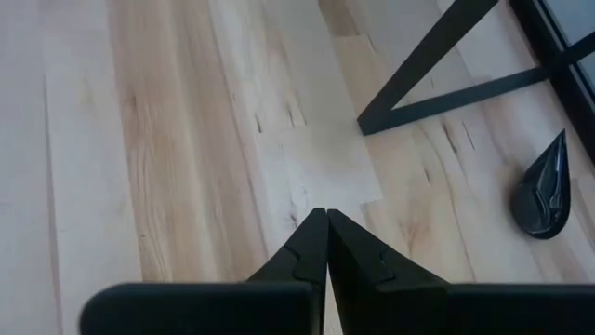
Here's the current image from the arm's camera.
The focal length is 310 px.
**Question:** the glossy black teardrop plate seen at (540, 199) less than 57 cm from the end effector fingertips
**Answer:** Yes

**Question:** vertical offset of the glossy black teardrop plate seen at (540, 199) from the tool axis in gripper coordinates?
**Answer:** Down 5.6 cm

